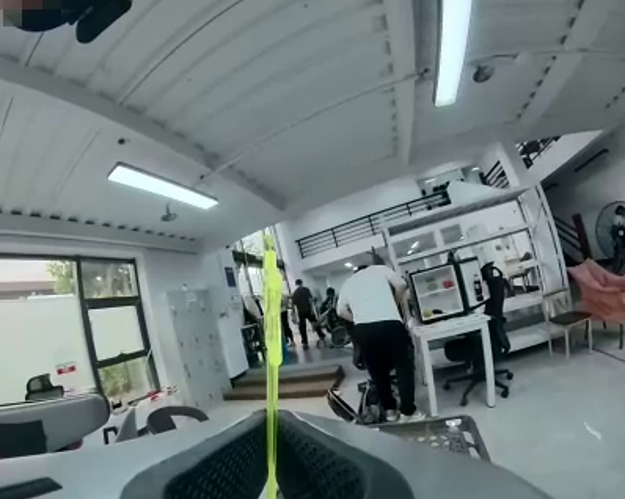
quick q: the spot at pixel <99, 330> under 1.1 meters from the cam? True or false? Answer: false
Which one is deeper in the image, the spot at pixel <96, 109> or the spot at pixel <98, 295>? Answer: the spot at pixel <98, 295>
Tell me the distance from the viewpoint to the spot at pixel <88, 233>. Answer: 2.31 meters
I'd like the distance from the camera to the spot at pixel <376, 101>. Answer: 2.26 meters
